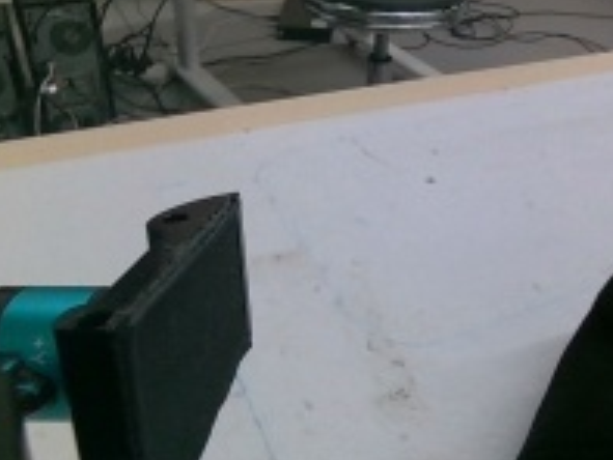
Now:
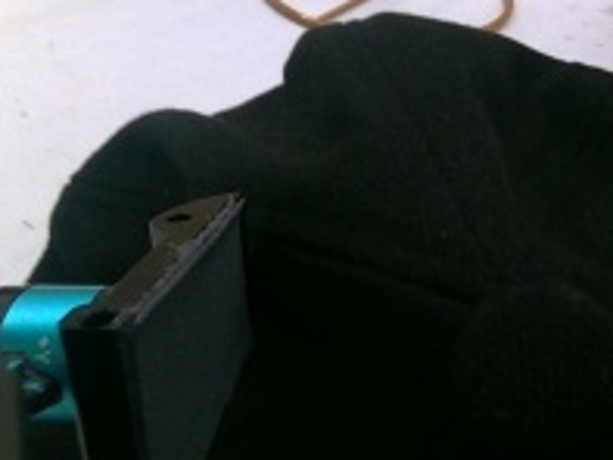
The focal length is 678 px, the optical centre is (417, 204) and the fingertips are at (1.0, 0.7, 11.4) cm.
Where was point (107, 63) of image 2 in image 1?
[583, 178]
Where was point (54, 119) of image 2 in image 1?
[549, 213]
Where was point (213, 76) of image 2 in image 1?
out of view
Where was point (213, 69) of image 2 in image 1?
out of view
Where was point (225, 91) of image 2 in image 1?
out of view
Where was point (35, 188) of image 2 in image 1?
[540, 261]
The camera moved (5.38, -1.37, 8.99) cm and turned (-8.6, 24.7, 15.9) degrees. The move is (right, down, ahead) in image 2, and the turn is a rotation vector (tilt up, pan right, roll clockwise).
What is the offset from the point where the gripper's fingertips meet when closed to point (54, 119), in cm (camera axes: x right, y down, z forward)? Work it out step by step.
Match in image 1: (549, 213)
Lens distortion: small
Corrected for the turn = (549, 213) rotated by (8.6, -24.7, -15.9) degrees = (238, 114)
Disparity in x = 238 − 54 = 184 px
Pixels from centre = 238 − 417 = -179 px
Depth = (focal length × move right − pixels from centre × move ahead) / disparity = (678 × 5.38 − (-179) × 8.99) / 184 = (3647.64 − (-1609.21)) / 184 = 5256.85 / 184 = 28.6 cm
Right of the camera = (x − centre x) × depth / focal length = (54 − 417) × 28.6 / 678 = -15.3 cm
Down from the camera = (y − centre y) × depth / focal length = (119 − 204) × 28.6 / 678 = -3.6 cm
From the fingertips = (right, down, depth) − fingertips = (-15.3, -3.6, 28.6) − (1.0, 0.7, 11.4) = (-16.3, -4.3, 17.2) cm
Between the fingers? no
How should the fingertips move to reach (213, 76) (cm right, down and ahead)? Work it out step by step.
Match in image 1: out of view, so can't triangulate
Depth by eye ≈ 32.1 cm
Right of the camera = (x − centre x) × depth / focal length = (213 − 417) × 32.1 / 678 = -9.7 cm
Down from the camera = (y − centre y) × depth / focal length = (76 − 204) × 32.1 / 678 = -6.1 cm
From the fingertips = (right, down, depth) − fingertips = (-9.7, -6.1, 32.1) − (1.0, 0.7, 11.4) = (-10.7, -6.8, 20.7) cm
Between the fingers? no
